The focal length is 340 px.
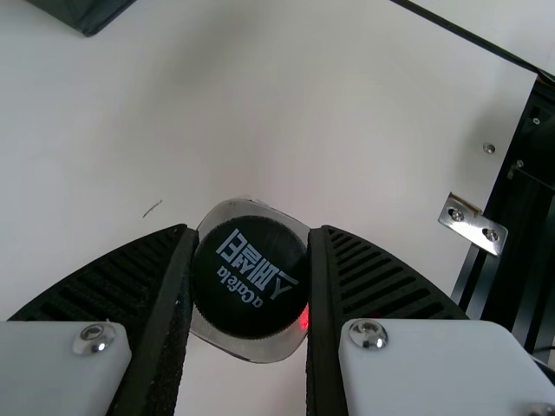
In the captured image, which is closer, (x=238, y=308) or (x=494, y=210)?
(x=238, y=308)

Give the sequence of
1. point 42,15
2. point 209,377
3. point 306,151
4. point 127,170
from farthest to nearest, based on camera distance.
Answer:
1. point 42,15
2. point 306,151
3. point 127,170
4. point 209,377

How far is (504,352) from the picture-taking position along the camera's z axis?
0.205 ft

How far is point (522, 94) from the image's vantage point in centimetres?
41.9

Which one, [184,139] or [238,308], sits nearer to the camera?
[238,308]

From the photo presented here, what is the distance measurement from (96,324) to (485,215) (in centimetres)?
38.6

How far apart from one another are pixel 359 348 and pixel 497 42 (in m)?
0.532

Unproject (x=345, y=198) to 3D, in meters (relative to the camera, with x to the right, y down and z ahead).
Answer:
(0.069, -0.004, 0.342)

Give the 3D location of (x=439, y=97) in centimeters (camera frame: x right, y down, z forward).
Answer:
(19.4, -12.6, 40.2)

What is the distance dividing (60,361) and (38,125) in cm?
35.5

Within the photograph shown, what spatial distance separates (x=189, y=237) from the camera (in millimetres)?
114

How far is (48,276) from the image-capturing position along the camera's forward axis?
287 millimetres

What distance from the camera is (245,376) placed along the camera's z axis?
0.276m

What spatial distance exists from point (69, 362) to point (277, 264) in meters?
0.062

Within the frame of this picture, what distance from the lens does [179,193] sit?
32.6cm

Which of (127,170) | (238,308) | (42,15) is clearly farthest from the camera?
(42,15)

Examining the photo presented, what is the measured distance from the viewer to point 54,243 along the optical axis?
29.7 centimetres

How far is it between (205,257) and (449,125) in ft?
1.227

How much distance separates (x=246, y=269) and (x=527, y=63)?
0.516 m

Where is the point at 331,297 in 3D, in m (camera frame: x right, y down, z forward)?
(0.014, 0.024, 0.087)

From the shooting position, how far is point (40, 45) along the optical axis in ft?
1.207

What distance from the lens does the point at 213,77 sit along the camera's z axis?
377 mm
